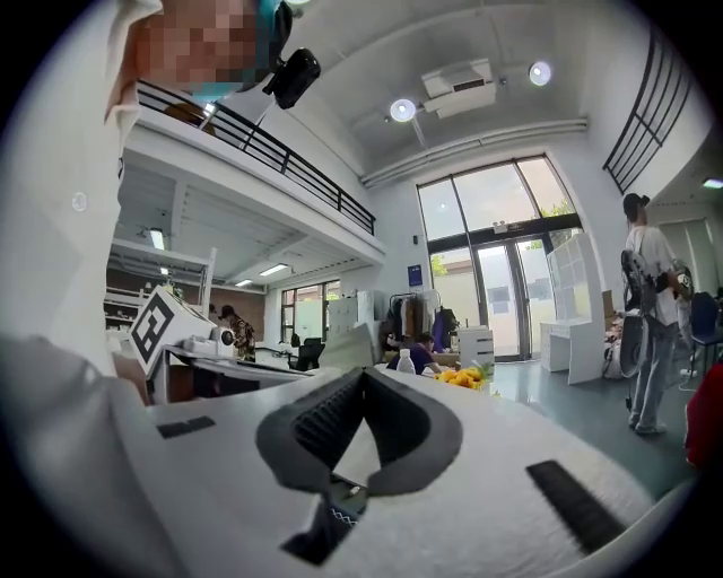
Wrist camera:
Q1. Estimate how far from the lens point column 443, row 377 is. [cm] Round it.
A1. Depth: 44 cm.

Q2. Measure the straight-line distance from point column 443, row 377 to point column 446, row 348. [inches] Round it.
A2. Estimated: 105 in.

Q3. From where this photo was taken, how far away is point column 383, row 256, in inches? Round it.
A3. Roughly 158 in from the viewpoint.

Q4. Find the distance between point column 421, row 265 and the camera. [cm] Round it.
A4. I'd estimate 348 cm.

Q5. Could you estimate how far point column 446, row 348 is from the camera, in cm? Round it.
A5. Depth: 269 cm.

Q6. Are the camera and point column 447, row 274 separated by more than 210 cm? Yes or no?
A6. Yes.

